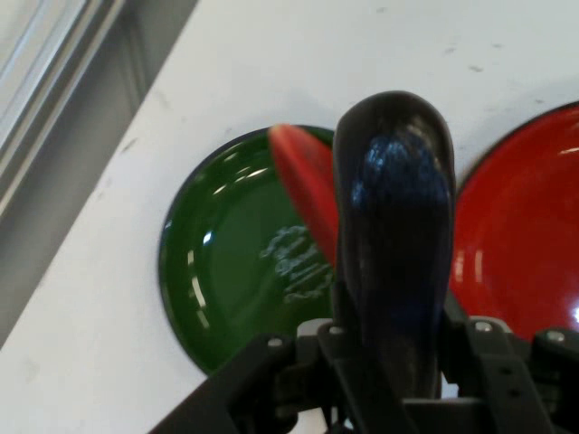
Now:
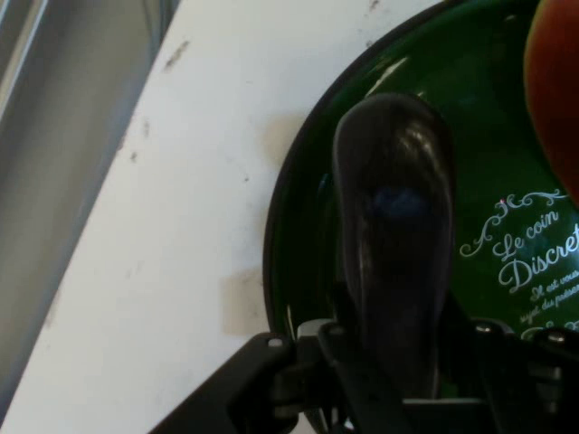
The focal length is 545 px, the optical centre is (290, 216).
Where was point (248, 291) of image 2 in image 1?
[152, 274]
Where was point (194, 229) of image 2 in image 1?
[127, 238]
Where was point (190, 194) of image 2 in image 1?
[127, 219]
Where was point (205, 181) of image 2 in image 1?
[137, 212]
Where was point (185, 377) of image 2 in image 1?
[111, 323]
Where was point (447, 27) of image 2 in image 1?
[252, 145]
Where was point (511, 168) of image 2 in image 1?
[284, 214]
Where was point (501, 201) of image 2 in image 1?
[279, 230]
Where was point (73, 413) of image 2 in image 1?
[43, 345]
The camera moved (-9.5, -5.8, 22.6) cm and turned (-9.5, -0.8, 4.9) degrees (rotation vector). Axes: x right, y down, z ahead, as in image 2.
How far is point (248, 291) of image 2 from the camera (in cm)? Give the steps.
Same point in image 1: (152, 274)
Lens distortion: small
With the camera's turn undone = (152, 274) rotated by (9.5, 0.8, -4.9) degrees = (162, 195)
Disparity in y = 195 - 291 = -96 px
Pixels from centre = 195 - 216 = -21 px
Depth = (focal length * move down - pixels from centre * move ahead) / disparity = (545 * (-5.8) - (-21) * 22.6) / (-96) = (-3161 - (-474.6)) / (-96) = -2686.4 / (-96) = 28.0 cm
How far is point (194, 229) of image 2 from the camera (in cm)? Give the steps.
Same point in image 1: (127, 238)
Lens distortion: small
With the camera's turn undone = (127, 238) rotated by (9.5, 0.8, -4.9) degrees = (133, 161)
Disparity in y = 161 - 229 = -68 px
Pixels from centre = 161 - 216 = -55 px
Depth = (focal length * move down - pixels from centre * move ahead) / disparity = (545 * (-5.8) - (-55) * 22.6) / (-68) = (-3161 - (-1243)) / (-68) = -1918 / (-68) = 28.2 cm
